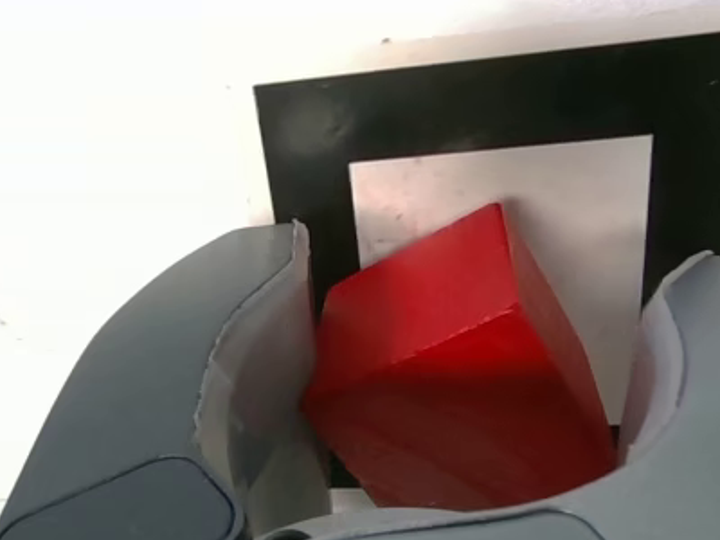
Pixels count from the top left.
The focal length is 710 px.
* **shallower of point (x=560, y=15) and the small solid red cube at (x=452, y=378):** small solid red cube at (x=452, y=378)
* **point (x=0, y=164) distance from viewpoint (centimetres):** 15.8
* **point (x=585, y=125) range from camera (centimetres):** 14.5
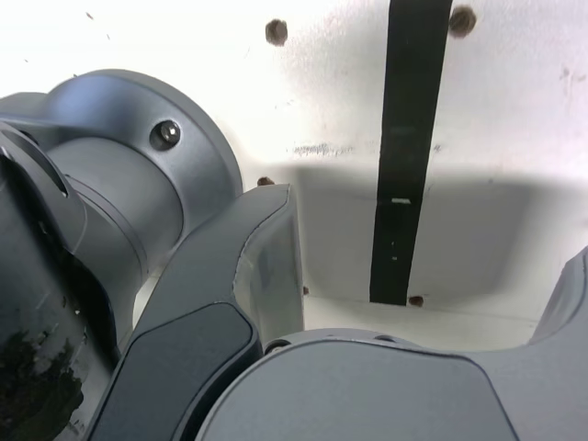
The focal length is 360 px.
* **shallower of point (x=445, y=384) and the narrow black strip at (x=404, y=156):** point (x=445, y=384)
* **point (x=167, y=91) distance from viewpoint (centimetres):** 14.7
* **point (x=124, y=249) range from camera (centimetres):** 12.4
